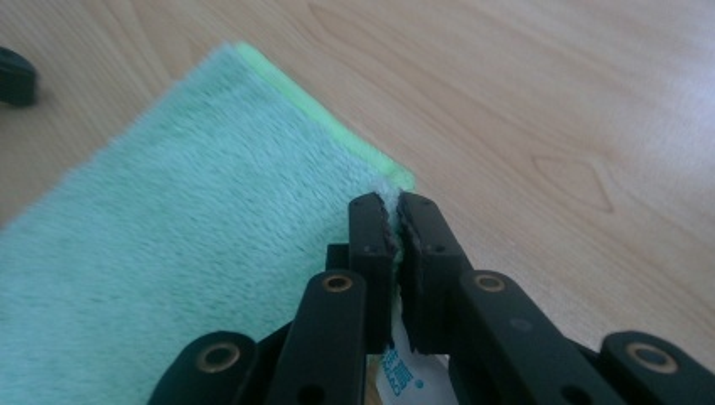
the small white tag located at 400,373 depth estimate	0.08 m
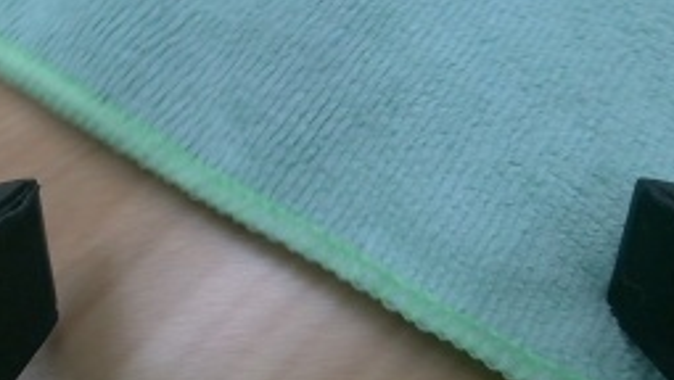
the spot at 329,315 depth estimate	0.10 m
